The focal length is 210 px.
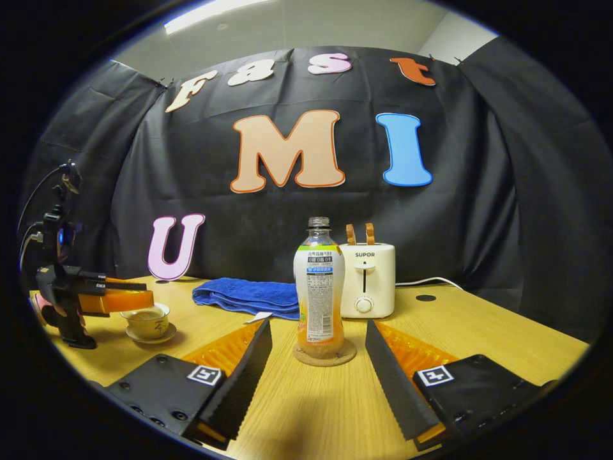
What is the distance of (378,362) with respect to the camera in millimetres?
98

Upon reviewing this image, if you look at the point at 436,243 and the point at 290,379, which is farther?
the point at 436,243

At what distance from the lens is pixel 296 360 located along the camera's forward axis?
0.803 feet

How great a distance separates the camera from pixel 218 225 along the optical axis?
2.362ft

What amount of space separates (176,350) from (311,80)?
1.06 meters

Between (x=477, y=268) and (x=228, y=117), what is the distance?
3.789ft

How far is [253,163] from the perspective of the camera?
0.67m

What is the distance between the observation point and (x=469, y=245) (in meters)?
0.51

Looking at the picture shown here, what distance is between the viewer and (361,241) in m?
0.61

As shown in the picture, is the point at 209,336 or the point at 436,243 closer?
the point at 209,336

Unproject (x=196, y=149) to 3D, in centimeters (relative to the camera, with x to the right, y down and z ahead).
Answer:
(-47.0, -38.6, 71.5)

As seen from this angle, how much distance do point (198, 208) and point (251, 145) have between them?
1.127 ft

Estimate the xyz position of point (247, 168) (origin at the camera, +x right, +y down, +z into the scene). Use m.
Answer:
(-0.212, -0.248, 0.677)

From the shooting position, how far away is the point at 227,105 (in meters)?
0.70

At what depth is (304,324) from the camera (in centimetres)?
24.5

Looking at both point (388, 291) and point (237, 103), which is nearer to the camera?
point (388, 291)

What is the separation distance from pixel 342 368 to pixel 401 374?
200 millimetres

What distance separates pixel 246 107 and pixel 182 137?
1.107ft

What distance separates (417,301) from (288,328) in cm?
33.9

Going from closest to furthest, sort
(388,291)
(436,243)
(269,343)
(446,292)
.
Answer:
(269,343) → (388,291) → (446,292) → (436,243)

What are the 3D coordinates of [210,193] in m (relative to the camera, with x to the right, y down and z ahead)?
(-0.370, -0.157, 0.714)

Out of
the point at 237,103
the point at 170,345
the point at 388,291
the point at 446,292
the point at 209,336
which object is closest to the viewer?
the point at 170,345

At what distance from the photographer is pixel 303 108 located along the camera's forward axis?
2.143 feet
